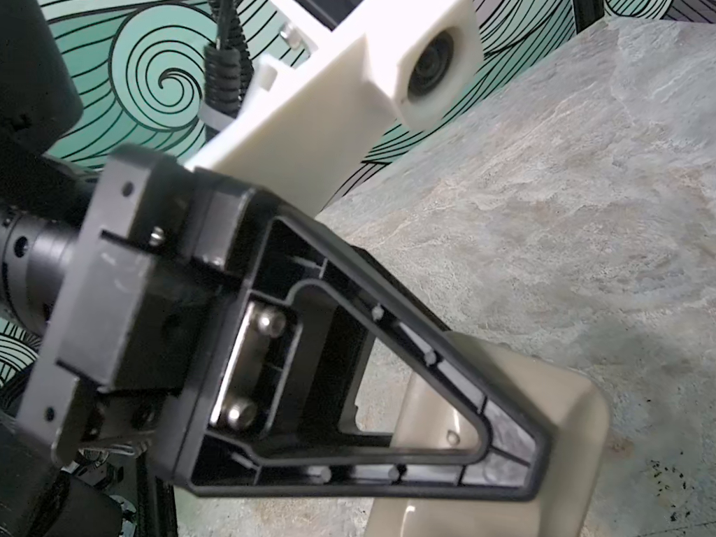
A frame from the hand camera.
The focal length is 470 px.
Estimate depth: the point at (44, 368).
about 10.3 centimeters
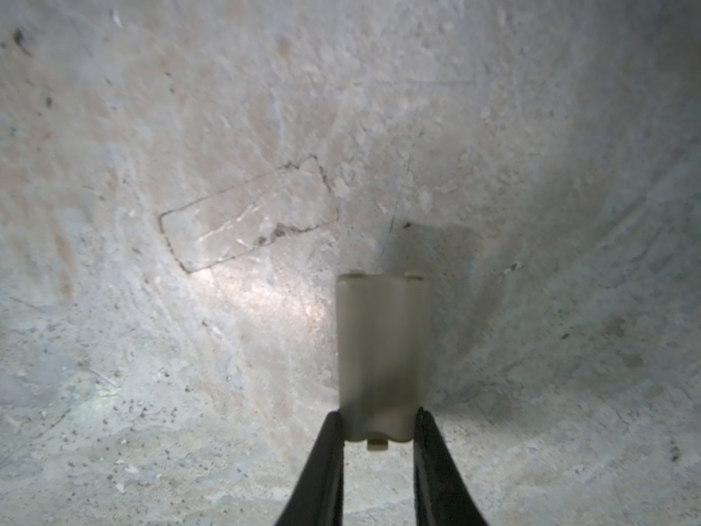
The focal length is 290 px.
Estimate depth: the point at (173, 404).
about 11.7 centimeters
